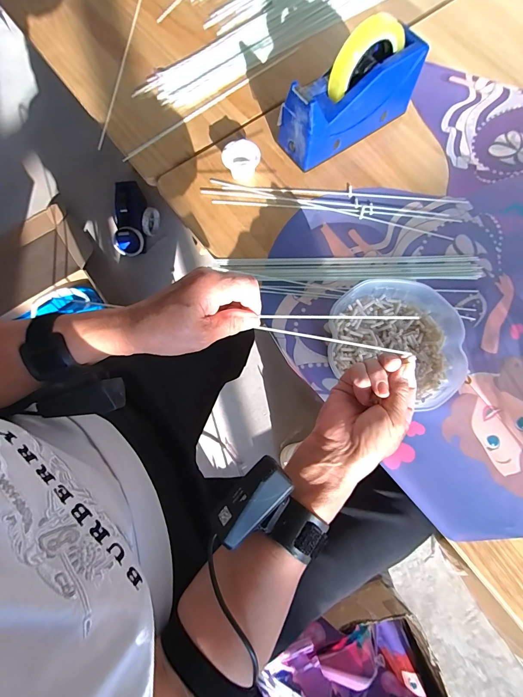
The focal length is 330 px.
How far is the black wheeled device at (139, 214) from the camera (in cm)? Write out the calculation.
Edge pixels: (133, 181), (133, 257)
True span ≈ 23.5 cm
Apparent span = 257 - 181 = 76 px
Distance from the camera = focal length · true span / apparent span = 330 · 23.5 / 76 = 102.0 cm
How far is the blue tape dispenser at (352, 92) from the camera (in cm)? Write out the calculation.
Edge pixels: (285, 154), (419, 36)
True span ≈ 24.7 cm
Apparent span = √((419 - 285)² + (154 - 36)²) = 179 px
Distance from the camera = focal length · true span / apparent span = 330 · 24.7 / 179 = 45.5 cm
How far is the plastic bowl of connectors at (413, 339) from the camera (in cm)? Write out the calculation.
Edge pixels: (327, 356), (466, 357)
True span ≈ 17.1 cm
Apparent span = √((466 - 327)² + (357 - 356)²) = 139 px
Distance from the camera = focal length · true span / apparent span = 330 · 17.1 / 139 = 40.6 cm
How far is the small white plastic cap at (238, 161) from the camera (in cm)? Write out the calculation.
Edge pixels: (242, 138), (242, 184)
True span ≈ 6.8 cm
Apparent span = 184 - 138 = 46 px
Distance from the camera = focal length · true span / apparent span = 330 · 6.8 / 46 = 48.8 cm
